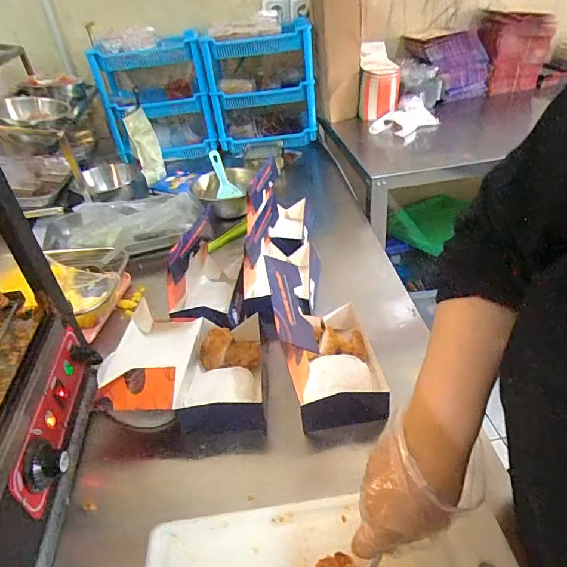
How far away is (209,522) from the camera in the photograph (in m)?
0.454

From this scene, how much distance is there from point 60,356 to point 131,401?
0.397 feet

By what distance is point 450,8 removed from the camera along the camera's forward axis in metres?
1.290

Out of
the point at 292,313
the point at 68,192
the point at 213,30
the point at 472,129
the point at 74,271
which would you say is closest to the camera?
the point at 292,313

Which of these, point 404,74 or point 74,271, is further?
point 404,74

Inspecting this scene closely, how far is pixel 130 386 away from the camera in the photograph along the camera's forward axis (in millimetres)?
541

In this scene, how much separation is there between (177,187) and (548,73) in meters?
1.206

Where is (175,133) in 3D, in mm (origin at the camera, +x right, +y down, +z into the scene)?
(-364, -505, 1450)

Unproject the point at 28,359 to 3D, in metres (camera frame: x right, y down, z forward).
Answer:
(-0.310, 0.093, 0.523)

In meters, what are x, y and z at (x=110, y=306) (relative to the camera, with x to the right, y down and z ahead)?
(-0.298, 0.039, 0.738)

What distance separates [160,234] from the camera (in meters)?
0.900

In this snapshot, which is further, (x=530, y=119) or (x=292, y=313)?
(x=530, y=119)

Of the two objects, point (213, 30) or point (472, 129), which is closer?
point (213, 30)

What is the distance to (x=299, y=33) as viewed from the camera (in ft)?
3.705

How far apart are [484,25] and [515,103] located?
25.5 centimetres

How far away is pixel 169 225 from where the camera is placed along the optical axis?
2.977 feet

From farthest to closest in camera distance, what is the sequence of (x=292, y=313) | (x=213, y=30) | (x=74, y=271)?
(x=213, y=30), (x=74, y=271), (x=292, y=313)

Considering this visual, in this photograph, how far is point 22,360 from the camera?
515 millimetres

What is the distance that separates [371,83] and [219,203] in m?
0.585

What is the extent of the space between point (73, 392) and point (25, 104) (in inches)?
32.03

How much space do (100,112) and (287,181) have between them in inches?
21.81

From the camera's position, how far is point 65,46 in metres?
1.369

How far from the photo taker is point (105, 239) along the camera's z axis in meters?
0.900
